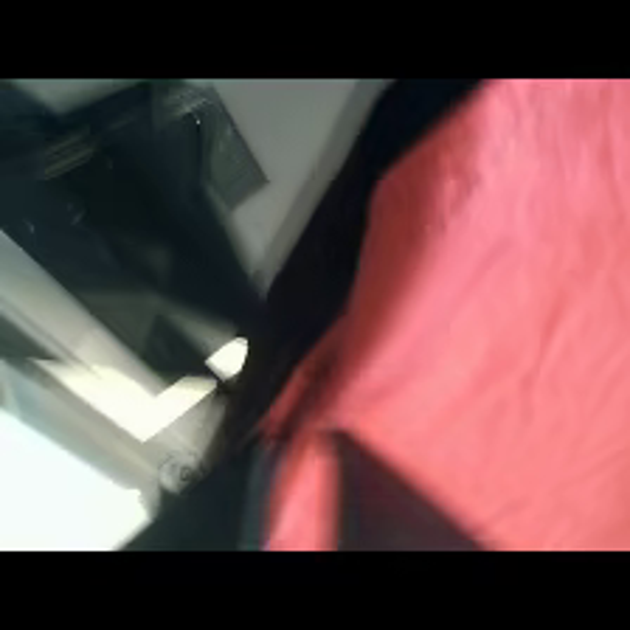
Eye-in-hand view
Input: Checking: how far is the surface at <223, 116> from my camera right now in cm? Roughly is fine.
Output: 13 centimetres
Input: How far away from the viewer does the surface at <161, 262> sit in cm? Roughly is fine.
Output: 14 centimetres
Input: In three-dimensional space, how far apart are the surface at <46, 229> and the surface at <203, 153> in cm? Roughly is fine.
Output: 3 centimetres
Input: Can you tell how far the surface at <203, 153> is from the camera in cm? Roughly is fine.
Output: 13 centimetres
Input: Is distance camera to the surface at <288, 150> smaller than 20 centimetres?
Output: yes
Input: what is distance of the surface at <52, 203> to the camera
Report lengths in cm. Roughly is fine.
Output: 12 centimetres
